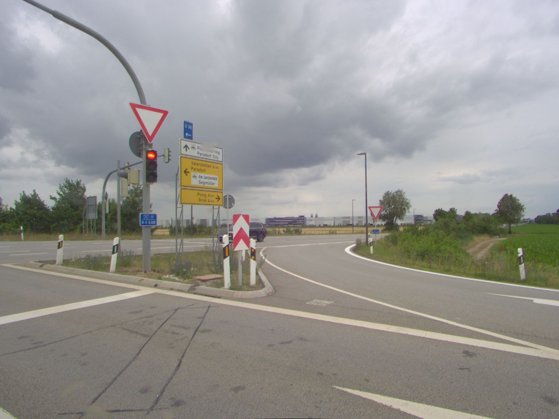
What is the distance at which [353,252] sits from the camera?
22.4 metres

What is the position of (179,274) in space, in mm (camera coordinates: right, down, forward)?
(-2662, 1676, 9274)

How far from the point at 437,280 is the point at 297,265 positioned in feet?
16.0

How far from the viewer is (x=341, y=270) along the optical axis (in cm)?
1183

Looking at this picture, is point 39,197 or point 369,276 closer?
point 369,276

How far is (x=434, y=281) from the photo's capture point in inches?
373

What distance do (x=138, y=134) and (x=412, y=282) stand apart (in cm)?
884

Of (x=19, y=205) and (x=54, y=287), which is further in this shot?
(x=19, y=205)

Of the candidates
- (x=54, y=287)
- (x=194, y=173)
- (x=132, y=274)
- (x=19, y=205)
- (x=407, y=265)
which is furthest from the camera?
(x=19, y=205)

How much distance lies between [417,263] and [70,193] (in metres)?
41.5

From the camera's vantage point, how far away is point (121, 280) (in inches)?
343

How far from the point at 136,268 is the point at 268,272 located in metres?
3.89

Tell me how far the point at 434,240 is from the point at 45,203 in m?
41.4

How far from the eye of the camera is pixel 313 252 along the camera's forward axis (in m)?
20.3

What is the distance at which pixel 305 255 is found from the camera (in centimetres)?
1874

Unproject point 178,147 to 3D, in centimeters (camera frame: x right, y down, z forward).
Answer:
(-363, -214, 1253)

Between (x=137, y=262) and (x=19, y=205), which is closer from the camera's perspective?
(x=137, y=262)

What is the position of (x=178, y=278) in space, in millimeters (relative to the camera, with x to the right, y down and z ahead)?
(-2407, 1588, 8261)

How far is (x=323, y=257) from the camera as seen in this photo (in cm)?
1781

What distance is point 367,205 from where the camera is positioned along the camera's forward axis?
26059 mm

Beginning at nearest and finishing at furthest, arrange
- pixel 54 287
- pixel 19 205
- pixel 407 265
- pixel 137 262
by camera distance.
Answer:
1. pixel 54 287
2. pixel 137 262
3. pixel 407 265
4. pixel 19 205

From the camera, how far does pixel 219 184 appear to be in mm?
13911

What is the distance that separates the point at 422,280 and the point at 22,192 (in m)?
45.4
